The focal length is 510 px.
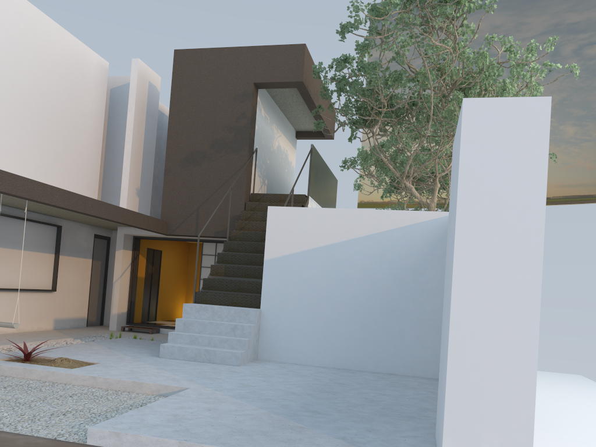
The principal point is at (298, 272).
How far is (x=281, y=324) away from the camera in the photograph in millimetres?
7392

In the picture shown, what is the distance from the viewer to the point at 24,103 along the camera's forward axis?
901 cm

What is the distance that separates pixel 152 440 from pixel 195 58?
882 centimetres

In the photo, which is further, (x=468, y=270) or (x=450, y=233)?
(x=450, y=233)

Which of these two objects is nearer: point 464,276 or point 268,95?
point 464,276

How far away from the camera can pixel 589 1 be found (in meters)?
18.1

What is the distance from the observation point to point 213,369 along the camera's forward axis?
6.32 metres

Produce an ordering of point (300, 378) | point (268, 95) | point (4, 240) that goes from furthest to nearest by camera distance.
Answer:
1. point (268, 95)
2. point (4, 240)
3. point (300, 378)

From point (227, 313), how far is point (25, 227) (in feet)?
14.7

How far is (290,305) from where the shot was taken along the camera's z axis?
738 centimetres

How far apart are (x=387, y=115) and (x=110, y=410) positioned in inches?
269

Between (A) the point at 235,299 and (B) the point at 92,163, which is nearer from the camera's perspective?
(A) the point at 235,299

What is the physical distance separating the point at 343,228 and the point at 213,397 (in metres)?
3.40

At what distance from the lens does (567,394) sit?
432 inches

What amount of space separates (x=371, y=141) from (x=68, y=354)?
57.6 ft

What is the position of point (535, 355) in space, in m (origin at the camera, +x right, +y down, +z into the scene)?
(1.34, 0.47, 2.89)

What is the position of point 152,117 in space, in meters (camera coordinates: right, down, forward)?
(-3.29, -3.51, 11.64)

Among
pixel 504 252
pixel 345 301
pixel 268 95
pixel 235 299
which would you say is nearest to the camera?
pixel 504 252

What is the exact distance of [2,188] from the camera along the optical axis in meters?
6.22

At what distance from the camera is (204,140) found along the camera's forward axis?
10.2 metres

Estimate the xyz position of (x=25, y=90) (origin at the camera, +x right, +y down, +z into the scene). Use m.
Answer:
(-4.79, -3.19, 9.02)

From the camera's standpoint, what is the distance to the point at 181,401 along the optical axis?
449cm

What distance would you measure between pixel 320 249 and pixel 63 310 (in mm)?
5972
